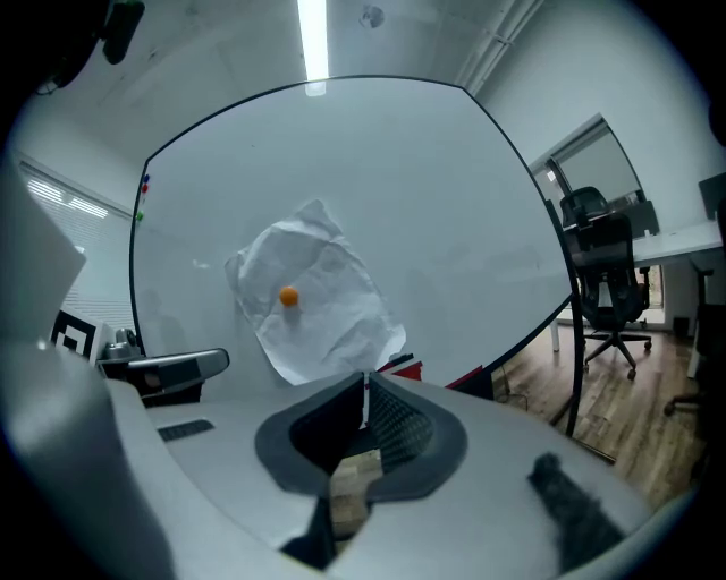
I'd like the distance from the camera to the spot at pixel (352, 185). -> 28.5 cm
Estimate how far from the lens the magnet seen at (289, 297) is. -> 25.1 cm
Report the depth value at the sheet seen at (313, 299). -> 26.2 cm
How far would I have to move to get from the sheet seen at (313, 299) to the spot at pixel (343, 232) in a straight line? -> 11.9 cm
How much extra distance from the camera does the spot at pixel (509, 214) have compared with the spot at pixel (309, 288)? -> 6.2 cm
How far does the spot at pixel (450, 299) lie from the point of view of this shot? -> 28.7 cm
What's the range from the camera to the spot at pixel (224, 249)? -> 25.1 cm
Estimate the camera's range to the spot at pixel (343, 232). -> 27.4 cm
